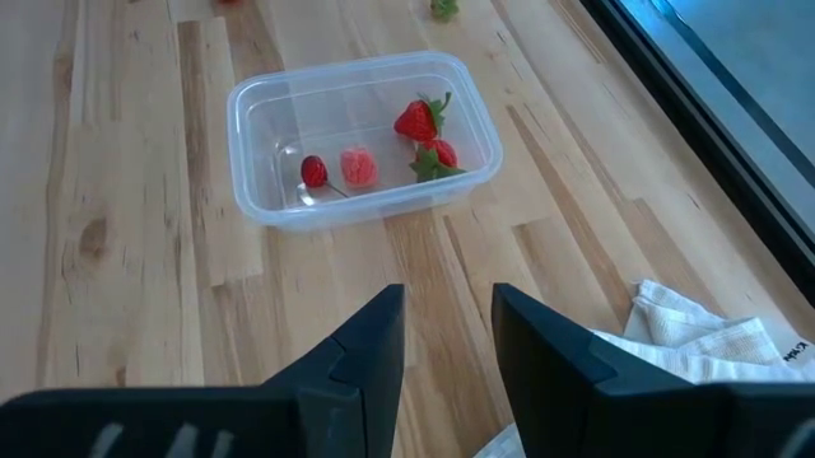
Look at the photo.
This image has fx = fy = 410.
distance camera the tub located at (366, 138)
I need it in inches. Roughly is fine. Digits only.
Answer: 13
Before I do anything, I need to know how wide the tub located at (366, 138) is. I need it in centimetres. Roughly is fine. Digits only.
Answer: 12
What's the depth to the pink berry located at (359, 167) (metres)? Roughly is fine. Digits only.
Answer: 0.31
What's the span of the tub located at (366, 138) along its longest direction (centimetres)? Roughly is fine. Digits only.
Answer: 18
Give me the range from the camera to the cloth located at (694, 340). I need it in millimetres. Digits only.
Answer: 263
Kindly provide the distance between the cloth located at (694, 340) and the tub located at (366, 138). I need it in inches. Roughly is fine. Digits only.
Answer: 11
